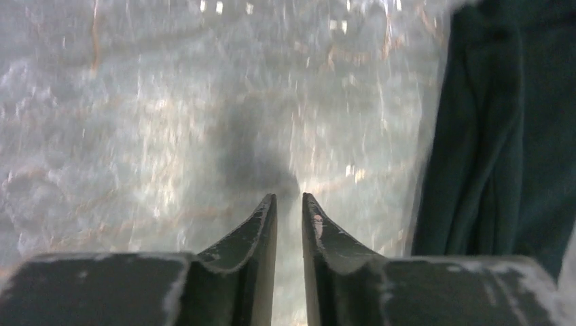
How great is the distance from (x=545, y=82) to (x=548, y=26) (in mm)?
31

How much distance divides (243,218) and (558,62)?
205 mm

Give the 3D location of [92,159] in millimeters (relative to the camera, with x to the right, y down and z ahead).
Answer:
(-95, -2, 138)

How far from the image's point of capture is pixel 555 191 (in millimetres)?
189

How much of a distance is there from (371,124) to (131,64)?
12.3 centimetres

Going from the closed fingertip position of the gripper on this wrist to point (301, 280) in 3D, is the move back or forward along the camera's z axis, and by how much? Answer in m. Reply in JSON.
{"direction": "forward", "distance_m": 0.025}

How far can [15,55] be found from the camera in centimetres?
12.3

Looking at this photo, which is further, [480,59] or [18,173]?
[480,59]

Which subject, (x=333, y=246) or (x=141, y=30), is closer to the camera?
(x=333, y=246)

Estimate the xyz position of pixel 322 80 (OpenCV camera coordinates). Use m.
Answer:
(0.015, -0.043, 0.151)

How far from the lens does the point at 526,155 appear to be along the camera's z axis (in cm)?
17.9

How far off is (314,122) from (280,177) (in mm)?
34

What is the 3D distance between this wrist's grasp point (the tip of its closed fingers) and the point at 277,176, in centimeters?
1.5

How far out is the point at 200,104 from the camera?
0.142 m

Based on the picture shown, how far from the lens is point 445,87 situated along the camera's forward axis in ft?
0.540

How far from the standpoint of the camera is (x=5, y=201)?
134 mm

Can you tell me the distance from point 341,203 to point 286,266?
0.049 meters

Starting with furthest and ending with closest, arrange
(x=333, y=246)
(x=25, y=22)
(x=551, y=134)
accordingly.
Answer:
(x=551, y=134), (x=25, y=22), (x=333, y=246)

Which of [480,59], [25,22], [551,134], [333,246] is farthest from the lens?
[551,134]

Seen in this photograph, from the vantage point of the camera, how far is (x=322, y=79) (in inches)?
5.94

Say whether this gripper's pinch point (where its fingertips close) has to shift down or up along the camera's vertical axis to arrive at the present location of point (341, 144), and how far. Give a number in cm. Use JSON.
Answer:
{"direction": "up", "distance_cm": 2.9}

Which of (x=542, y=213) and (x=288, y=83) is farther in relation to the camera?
(x=542, y=213)

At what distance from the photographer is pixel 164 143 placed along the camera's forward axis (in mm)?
142

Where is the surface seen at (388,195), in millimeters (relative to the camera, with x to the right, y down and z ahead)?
(56, 19, 173)

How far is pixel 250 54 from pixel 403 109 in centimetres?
8.8

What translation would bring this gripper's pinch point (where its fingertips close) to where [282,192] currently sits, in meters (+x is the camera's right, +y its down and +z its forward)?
(-0.003, -0.003, 0.011)

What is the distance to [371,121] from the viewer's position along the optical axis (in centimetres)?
16.1
